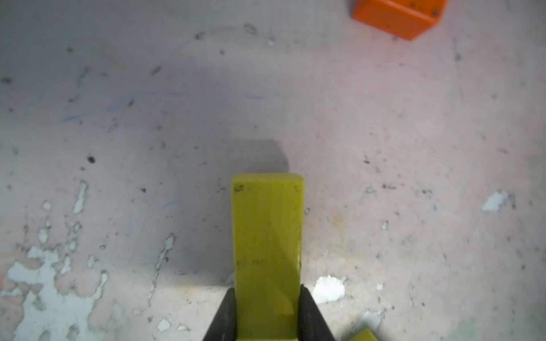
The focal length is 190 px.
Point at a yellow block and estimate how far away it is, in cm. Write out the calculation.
Position in the image: (267, 230)
Endpoints: (234, 257), (301, 257)
Apparent size = 301 - 234 = 67 px
Real size: about 2.6 cm
Depth = focal length * real size / apparent size = 190 * 2.6 / 67 = 7.4 cm
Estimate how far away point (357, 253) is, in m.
0.10
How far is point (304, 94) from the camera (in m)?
0.08
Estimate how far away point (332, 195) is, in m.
0.10
